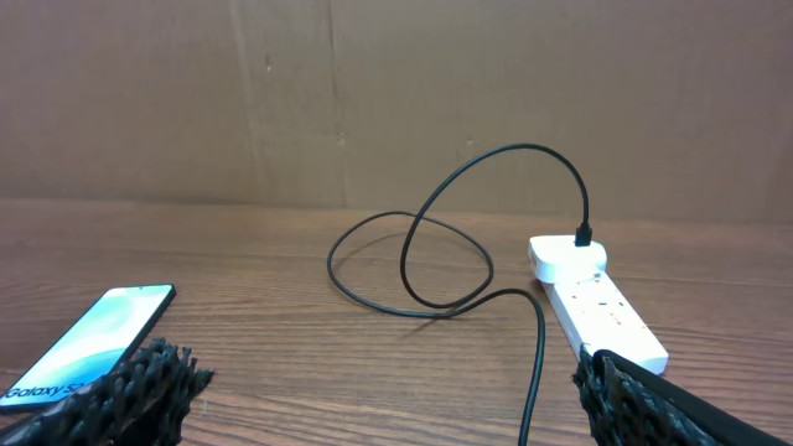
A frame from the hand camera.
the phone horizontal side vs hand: left
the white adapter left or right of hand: right
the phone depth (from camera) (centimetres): 37
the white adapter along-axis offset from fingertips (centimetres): 21
